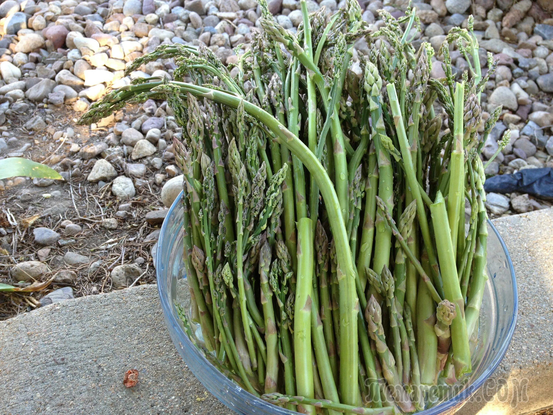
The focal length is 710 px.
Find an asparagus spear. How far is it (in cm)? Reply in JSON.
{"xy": [452, 286], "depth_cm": 53.2}
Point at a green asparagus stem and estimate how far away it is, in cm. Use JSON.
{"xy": [414, 185], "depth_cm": 55.3}
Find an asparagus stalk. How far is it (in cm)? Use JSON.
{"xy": [457, 169], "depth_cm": 54.8}
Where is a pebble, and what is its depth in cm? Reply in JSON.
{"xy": [29, 271], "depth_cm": 76.4}
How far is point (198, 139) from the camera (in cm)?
54.5
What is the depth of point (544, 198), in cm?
93.9
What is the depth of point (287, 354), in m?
0.528
